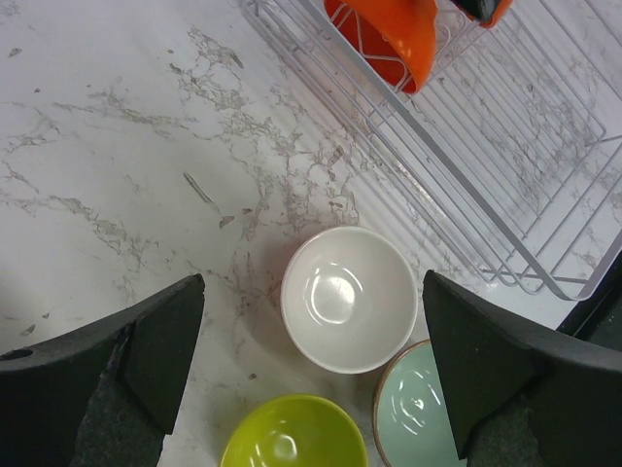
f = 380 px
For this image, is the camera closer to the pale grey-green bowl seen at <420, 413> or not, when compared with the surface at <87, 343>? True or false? false
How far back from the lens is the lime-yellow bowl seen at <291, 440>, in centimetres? 30.8 centimetres
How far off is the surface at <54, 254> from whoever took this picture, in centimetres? 30.4 centimetres
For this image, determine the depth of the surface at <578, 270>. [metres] 0.443 metres
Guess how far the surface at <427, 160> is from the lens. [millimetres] 412 millimetres
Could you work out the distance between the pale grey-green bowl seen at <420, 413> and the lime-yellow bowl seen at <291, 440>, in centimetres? 11.5 centimetres
